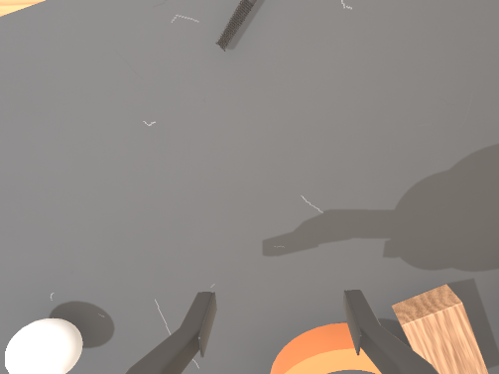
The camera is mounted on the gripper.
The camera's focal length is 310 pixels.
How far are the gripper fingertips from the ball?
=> 5.9 inches.
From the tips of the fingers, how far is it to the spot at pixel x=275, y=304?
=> 2.1 inches.
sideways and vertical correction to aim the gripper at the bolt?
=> Left: 0.7 inches / up: 5.0 inches.
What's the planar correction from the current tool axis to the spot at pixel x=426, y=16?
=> Right: 2.7 inches / up: 5.0 inches.
